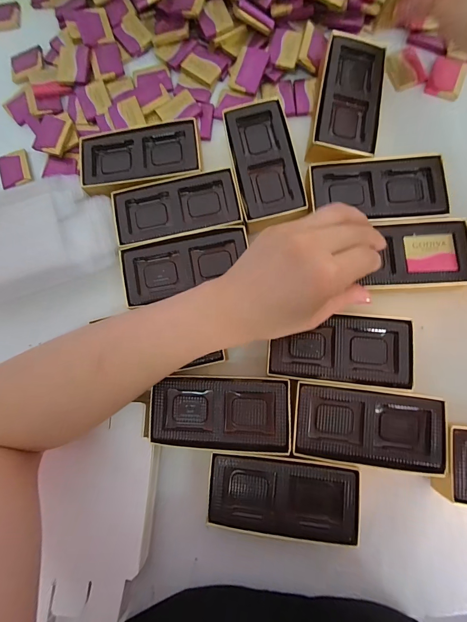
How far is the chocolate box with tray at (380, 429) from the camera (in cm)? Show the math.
Opposite edges: (296, 419), (446, 437)
Real size ≈ 12.5 cm
Apparent size = √((446 − 296)² + (437 − 419)²) = 151 px
Focal length ≈ 320 px
Distance = focal length × real size ÷ apparent size = 320 × 12.5 ÷ 151 = 26.5 cm
